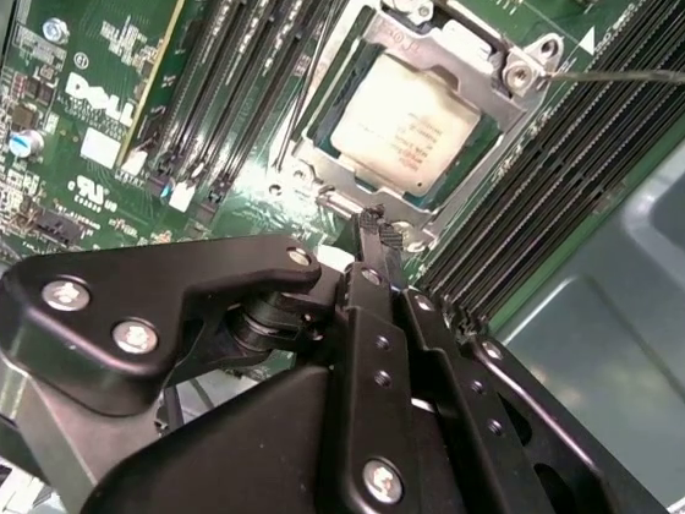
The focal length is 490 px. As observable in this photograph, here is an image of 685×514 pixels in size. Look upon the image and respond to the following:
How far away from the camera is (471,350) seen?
0.400 feet

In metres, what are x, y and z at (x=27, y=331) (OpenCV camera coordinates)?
(-0.043, 0.010, 0.065)

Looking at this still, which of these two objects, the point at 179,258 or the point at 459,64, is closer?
the point at 179,258

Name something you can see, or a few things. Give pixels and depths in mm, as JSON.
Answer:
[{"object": "thin locking lever", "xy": [641, 75], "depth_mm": 127}, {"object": "cpu cover", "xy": [451, 45], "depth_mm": 160}]

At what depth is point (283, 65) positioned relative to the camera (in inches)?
6.64

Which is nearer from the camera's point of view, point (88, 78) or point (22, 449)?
point (22, 449)

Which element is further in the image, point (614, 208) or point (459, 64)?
point (614, 208)

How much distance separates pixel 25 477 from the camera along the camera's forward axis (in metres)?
0.207

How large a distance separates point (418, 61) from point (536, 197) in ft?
0.231

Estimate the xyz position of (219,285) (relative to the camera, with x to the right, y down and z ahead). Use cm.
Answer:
(-2.4, 0.6, 9.4)

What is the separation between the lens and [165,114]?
0.173 meters

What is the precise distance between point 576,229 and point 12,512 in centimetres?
25.9

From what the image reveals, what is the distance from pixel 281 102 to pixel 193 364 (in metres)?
0.109

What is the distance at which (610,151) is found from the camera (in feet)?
0.592

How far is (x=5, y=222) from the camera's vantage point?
0.202 metres

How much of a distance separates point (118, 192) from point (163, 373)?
0.147m

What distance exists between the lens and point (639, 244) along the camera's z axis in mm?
177

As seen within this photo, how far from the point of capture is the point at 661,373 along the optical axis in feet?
0.473
